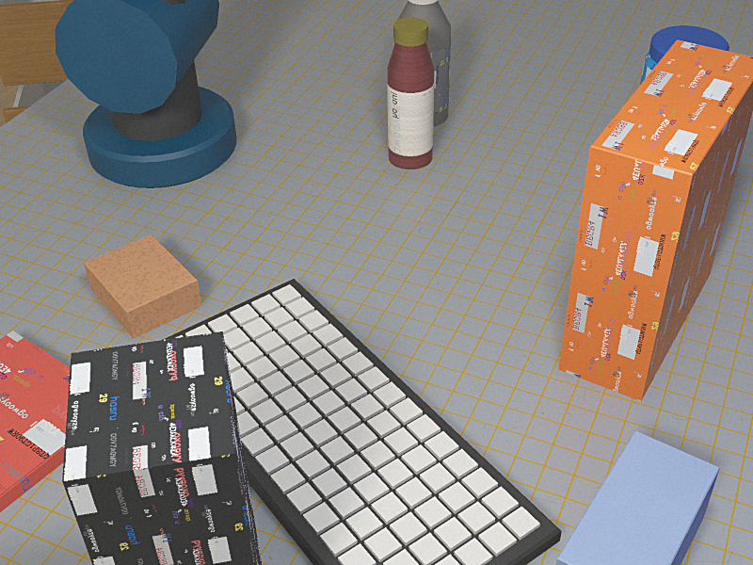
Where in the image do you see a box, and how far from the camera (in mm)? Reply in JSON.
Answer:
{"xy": [654, 215], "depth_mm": 587}

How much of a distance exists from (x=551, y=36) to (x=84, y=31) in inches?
21.49

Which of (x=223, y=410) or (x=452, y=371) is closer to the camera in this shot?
(x=223, y=410)

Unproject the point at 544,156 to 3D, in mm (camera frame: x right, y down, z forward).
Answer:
(160, -120, 924)

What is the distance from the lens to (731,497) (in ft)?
2.026

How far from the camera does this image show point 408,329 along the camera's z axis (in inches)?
29.29

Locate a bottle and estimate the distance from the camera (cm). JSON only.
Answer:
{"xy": [410, 96], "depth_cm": 86.2}

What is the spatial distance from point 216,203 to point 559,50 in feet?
1.486

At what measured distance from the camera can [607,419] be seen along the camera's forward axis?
0.670 meters

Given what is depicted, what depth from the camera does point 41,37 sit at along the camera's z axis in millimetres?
1581

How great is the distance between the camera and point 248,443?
638 millimetres

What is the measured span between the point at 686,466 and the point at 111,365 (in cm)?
33.9

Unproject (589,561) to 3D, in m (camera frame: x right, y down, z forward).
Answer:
(0.115, 0.151, 0.524)

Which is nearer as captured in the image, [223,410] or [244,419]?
[223,410]

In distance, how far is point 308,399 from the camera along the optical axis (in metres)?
0.671

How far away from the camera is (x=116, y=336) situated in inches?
29.29

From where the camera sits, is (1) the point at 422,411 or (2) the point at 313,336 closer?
(1) the point at 422,411

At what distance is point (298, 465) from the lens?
2.045 feet

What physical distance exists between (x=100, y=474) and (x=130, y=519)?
0.032m
